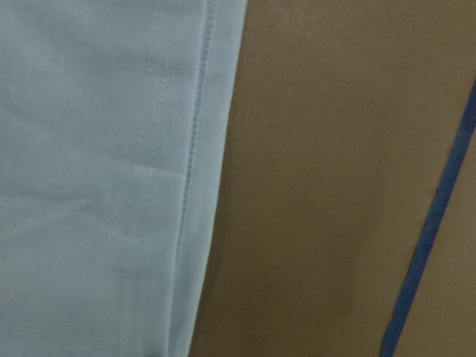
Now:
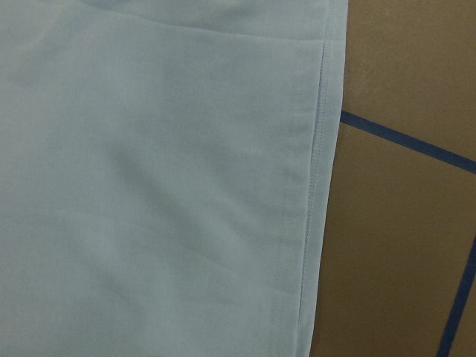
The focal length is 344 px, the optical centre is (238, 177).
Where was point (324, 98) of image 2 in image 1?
out of view
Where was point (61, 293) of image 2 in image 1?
out of view
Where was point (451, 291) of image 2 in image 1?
[435, 174]
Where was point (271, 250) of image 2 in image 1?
[127, 85]
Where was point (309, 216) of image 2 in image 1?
[208, 23]
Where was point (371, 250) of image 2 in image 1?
[319, 99]
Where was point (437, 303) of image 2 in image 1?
[414, 193]
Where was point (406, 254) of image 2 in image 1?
[374, 111]
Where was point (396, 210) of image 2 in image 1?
[363, 31]
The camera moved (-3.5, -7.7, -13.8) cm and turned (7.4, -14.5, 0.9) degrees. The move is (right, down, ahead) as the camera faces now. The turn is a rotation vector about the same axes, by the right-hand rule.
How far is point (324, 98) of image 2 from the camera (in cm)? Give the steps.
Match in image 1: out of view, so can't triangulate
Depth by eye ≈ 28.8 cm
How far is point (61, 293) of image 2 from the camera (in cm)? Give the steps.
Match in image 1: out of view, so can't triangulate
Depth by eye ≈ 27.3 cm
